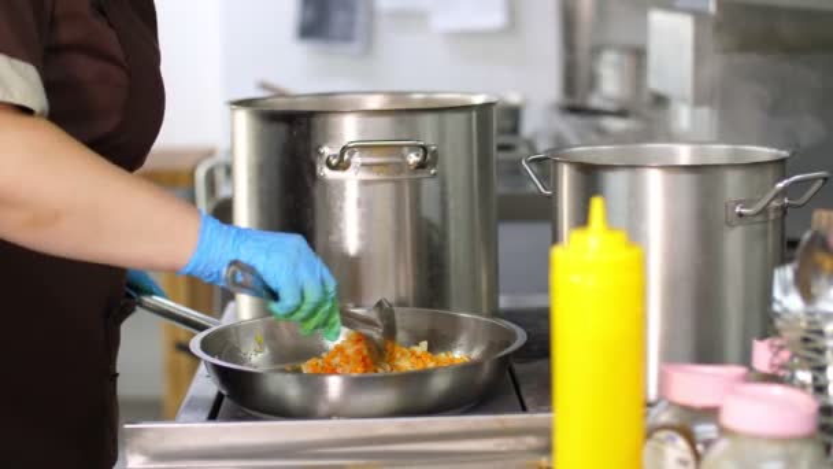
Tell me how far into the scene the stainless steel frying pan sits, measured from the camera. Round it. Tell me briefly.
6ft.
Tell me how far into the scene the blue protective glove located at column 274, row 269 sits, measured from the camera. Round it. Tell me briefly.
6ft.
Tell me how far into the scene the bottle cap located at column 770, row 412 sits, measured from the camera. Round it. Tell me briefly.
5ft.
Tell me how far into the scene the point at column 100, row 136 sits, measured from the camera. Round it. Tell me briefly.
7ft.
Tell me how far into the scene the point at column 34, row 152 sits, measured from the camera. Round it. Tell me briefly.
6ft.
Tell me how far into the scene the point at column 365, row 225 sits, measured from the camera. Round it. Tell me briefly.
7ft.
